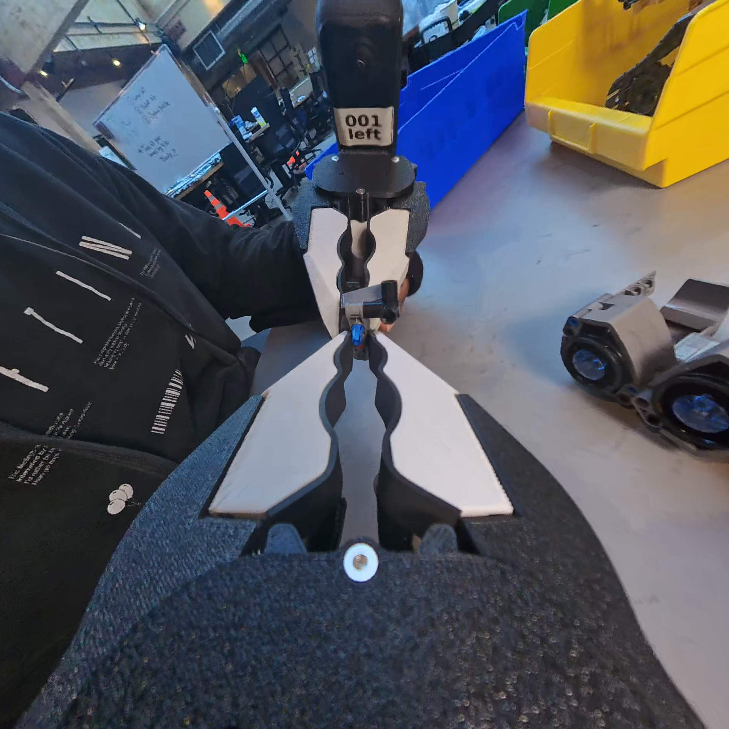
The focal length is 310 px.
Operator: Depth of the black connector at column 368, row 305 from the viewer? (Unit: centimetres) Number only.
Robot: 13.6
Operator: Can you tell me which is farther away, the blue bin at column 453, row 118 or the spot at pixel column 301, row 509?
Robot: blue bin at column 453, row 118
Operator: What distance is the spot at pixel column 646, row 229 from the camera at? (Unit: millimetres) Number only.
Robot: 219
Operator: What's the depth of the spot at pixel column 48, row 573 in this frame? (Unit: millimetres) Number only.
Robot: 166
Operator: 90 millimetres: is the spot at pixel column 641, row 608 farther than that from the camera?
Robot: yes
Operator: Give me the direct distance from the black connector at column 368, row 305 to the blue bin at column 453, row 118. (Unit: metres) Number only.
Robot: 0.377
